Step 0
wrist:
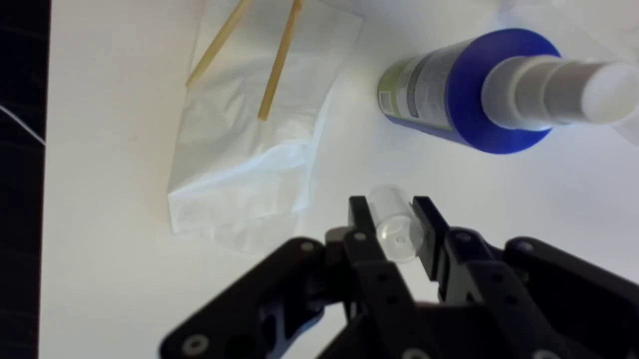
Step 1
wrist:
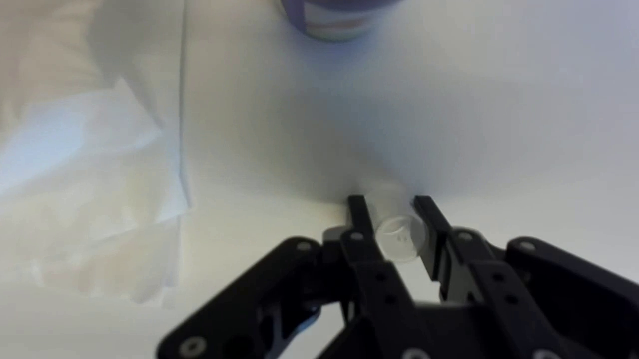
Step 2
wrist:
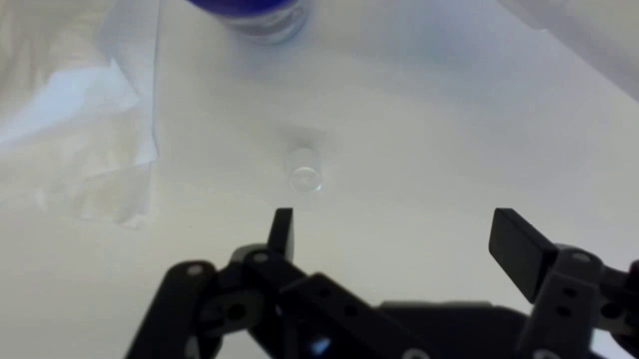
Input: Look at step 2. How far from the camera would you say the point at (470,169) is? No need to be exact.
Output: Roughly 26cm from the viewpoint.
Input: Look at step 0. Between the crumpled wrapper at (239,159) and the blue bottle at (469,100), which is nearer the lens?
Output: That's the blue bottle.
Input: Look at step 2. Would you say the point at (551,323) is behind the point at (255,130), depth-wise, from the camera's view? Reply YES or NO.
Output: NO
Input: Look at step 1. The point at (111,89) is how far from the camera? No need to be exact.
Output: Somewhere near 15cm.
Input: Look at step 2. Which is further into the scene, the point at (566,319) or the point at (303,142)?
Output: The point at (303,142) is farther.
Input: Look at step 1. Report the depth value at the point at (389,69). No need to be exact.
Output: Around 16cm.
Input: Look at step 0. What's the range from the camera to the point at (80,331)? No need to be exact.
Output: About 31cm.
